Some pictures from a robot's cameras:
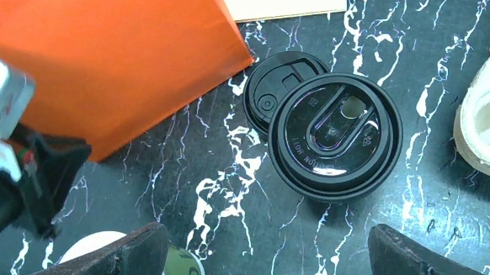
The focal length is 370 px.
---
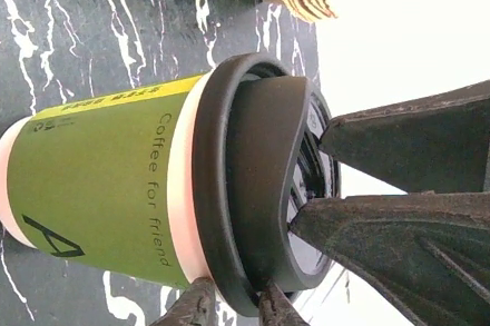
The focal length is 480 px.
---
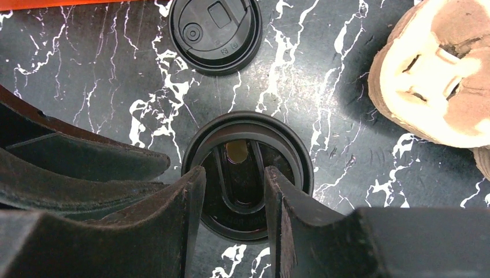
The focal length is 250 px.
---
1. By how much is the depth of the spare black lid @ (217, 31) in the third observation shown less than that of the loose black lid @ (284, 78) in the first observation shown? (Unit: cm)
11.1 cm
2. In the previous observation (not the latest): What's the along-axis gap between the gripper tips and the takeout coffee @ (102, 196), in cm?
2.3 cm
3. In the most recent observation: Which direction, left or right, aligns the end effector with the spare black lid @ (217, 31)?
left
